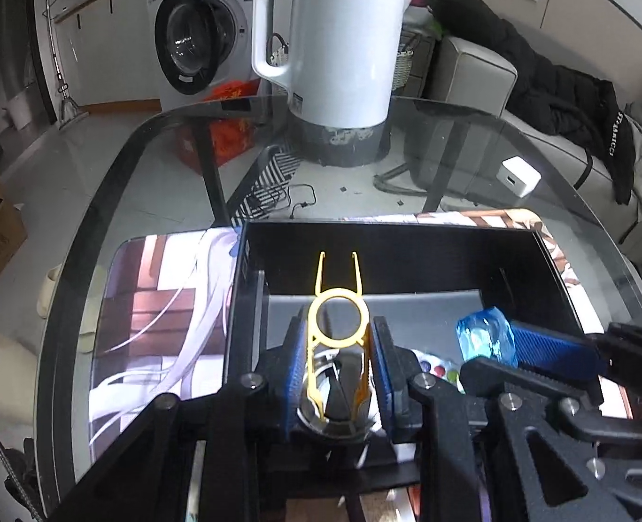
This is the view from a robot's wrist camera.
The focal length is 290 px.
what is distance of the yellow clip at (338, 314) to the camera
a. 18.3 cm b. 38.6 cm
a. 18.3 cm

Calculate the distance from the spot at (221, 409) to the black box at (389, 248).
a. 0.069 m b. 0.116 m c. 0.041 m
b. 0.116 m

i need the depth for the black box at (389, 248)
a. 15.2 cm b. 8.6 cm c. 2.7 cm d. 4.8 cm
a. 15.2 cm

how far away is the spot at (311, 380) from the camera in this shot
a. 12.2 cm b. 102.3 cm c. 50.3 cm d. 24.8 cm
a. 12.2 cm

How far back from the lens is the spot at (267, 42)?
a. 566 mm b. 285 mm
b. 285 mm

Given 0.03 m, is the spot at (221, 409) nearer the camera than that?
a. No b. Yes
a. No

